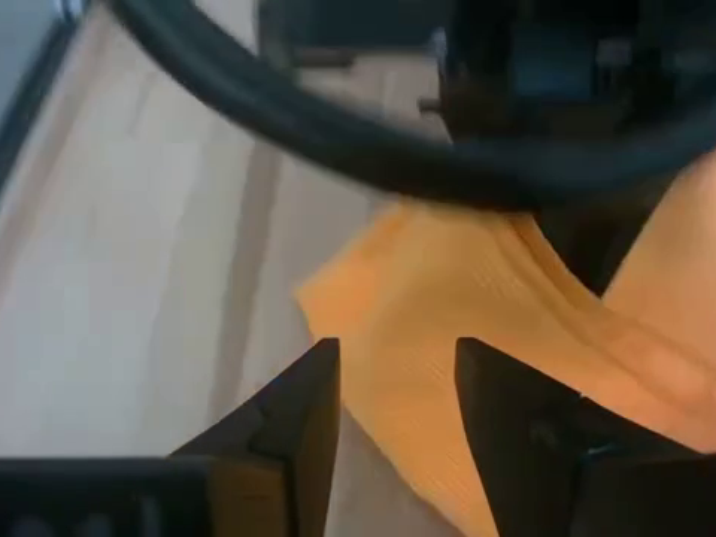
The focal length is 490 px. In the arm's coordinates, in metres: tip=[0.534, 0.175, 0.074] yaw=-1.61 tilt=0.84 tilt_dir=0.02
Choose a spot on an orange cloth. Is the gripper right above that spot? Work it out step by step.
Orange cloth: pixel (451, 273)
Spot straight below the gripper: (393, 414)
Offset right in the picture: about 0.023 m
Offset up in the picture: about 0.050 m
Picture right, in the arm's axes = (cos(yaw), sin(yaw)) = (cos(-1.61), sin(-1.61)) = (-0.039, -0.999)
Picture up, in the arm's axes = (-sin(yaw), cos(yaw)) = (0.999, -0.039)
Move = offset right * picture right + offset up * picture up = 0.023 * (-0.039, -0.999) + 0.050 * (0.999, -0.039) = (0.049, -0.025) m
Goal = tip + move = (0.534, 0.175) + (0.049, -0.025) = (0.583, 0.150) m
Distance to move = sqrt(0.049^2 + (-0.025)^2) = 0.055 m
Lined up (within 0.02 m)? 0.055 >= 0.02, so no
